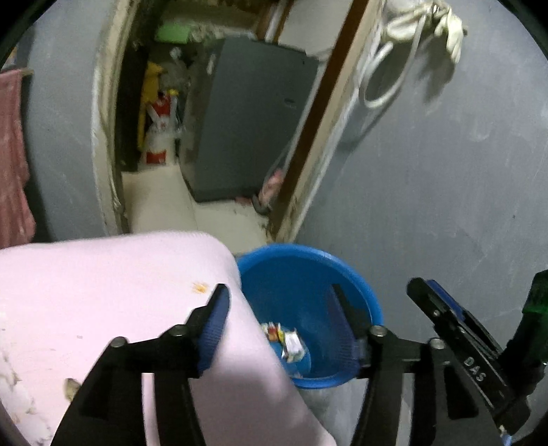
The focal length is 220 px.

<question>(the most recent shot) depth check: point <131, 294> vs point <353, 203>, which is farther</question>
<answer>point <353, 203></answer>
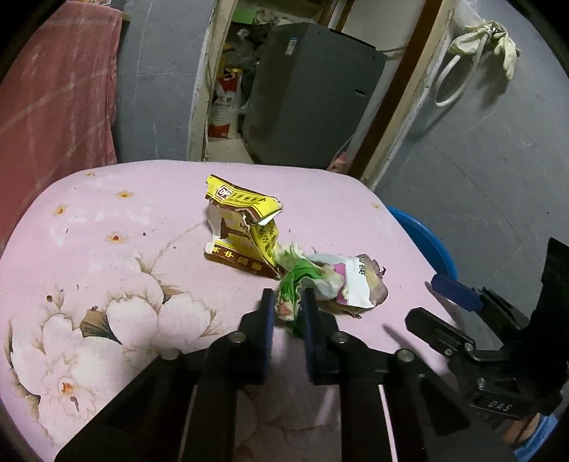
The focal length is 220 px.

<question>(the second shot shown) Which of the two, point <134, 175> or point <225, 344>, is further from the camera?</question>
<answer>point <134, 175></answer>
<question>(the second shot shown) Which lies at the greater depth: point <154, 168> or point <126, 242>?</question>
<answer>point <154, 168></answer>
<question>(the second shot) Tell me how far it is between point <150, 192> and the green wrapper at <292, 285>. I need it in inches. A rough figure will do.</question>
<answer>6</answer>
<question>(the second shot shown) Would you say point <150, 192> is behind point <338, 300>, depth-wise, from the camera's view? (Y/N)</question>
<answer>Y</answer>
